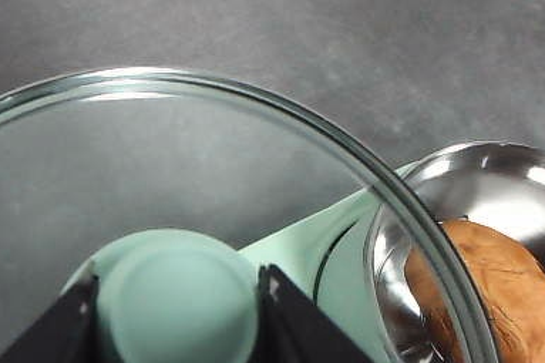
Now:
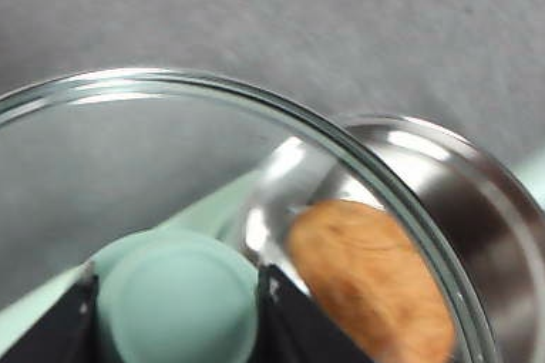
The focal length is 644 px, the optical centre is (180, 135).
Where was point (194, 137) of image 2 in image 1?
[298, 153]
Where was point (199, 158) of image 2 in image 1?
[303, 174]
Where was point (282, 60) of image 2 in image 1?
[384, 85]
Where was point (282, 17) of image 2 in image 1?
[385, 43]
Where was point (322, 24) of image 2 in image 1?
[424, 53]
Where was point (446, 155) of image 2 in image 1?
out of view
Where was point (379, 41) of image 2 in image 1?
[480, 75]
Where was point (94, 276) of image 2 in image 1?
on the gripper
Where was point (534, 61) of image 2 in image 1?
out of view
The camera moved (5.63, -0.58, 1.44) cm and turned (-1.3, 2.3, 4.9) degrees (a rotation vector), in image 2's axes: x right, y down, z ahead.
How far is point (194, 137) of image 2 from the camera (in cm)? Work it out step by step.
In image 1: (298, 153)
Lens distortion: small
Corrected for the turn = (298, 153) rotated by (1.3, -2.3, -4.9) degrees = (272, 129)
Disparity in x = 272 - 194 = 78 px
Pixels from centre = 272 - 180 = 92 px
Depth = (focal length * move right - pixels from centre * move ahead) / disparity = (644 * 5.63 - 92 * 1.44) / 78 = (3625.72 - 132.48) / 78 = 3493.24 / 78 = 44.8 cm
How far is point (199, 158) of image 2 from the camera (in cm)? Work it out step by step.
In image 1: (303, 174)
Lens distortion: small
Corrected for the turn = (303, 174) rotated by (1.3, -2.3, -4.9) degrees = (279, 150)
Disparity in x = 279 - 199 = 80 px
Pixels from centre = 279 - 180 = 99 px
Depth = (focal length * move right - pixels from centre * move ahead) / disparity = (644 * 5.63 - 99 * 1.44) / 80 = (3625.72 - 142.56) / 80 = 3483.16 / 80 = 43.5 cm
